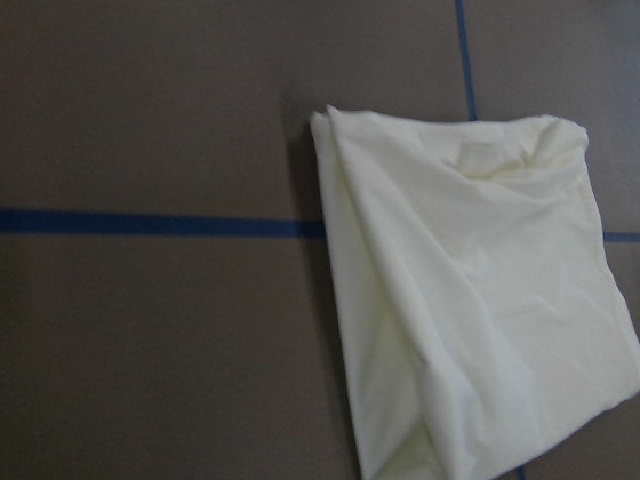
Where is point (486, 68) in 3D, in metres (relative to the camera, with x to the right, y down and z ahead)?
(0.135, -0.140, 0.434)

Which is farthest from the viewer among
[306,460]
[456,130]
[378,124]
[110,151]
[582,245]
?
[582,245]

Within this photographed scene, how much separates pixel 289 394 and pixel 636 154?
52.2cm

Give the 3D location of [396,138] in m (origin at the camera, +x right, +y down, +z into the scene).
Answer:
(0.048, -0.064, 0.338)

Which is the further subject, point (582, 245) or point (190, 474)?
point (582, 245)

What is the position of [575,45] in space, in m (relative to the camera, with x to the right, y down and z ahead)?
(0.256, -0.196, 0.535)

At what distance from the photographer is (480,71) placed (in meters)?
0.429

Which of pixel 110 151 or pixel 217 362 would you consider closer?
pixel 110 151

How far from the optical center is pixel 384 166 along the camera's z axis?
0.333 meters

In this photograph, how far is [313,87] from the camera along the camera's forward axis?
0.320 m

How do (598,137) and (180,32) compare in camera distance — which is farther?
(598,137)

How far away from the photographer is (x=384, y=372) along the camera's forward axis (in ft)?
1.062

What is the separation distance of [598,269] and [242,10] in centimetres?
40.8

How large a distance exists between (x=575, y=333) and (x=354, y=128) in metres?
0.294

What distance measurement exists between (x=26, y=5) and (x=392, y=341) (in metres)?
0.258

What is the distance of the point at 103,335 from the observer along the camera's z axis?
0.774 ft

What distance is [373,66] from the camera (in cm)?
35.2

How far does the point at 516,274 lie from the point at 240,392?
0.823ft

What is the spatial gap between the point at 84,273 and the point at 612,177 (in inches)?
21.12

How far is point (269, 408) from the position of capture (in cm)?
28.6

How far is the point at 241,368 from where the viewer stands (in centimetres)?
27.7

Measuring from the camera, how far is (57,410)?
223 mm

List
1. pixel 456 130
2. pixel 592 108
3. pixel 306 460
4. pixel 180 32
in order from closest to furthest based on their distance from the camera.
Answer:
1. pixel 180 32
2. pixel 306 460
3. pixel 456 130
4. pixel 592 108
